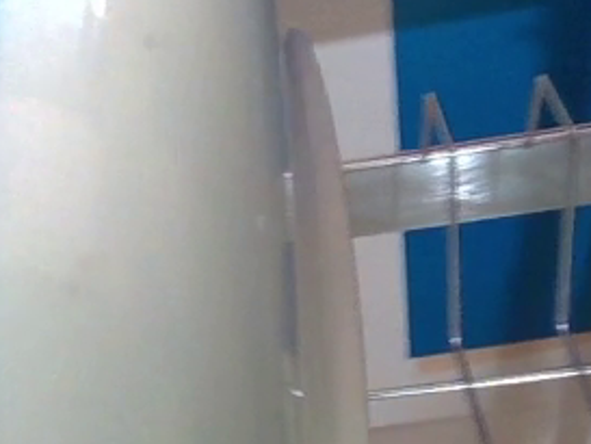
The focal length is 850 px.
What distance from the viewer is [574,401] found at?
1.695ft

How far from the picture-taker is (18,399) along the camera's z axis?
0.046 meters

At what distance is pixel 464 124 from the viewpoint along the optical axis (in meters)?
0.365

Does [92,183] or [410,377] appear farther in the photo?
[410,377]

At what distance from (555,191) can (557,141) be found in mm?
18

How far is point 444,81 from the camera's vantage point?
13.72 inches

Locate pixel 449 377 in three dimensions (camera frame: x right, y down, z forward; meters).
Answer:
(0.086, 0.088, 0.486)

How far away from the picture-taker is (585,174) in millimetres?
255

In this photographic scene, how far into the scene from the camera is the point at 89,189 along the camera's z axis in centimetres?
5.2

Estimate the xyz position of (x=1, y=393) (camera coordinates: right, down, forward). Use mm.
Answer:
(-17, 10, 46)

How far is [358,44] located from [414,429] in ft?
0.899

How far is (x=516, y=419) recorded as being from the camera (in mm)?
524

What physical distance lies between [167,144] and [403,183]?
0.196 m

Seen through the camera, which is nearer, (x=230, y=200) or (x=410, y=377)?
(x=230, y=200)

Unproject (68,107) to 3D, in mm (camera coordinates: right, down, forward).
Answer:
(-14, -7, 53)

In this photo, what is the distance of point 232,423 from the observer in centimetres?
5.3

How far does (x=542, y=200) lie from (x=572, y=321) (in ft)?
0.742

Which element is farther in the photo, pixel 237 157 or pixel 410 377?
pixel 410 377

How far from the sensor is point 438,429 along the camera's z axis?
52.2 centimetres
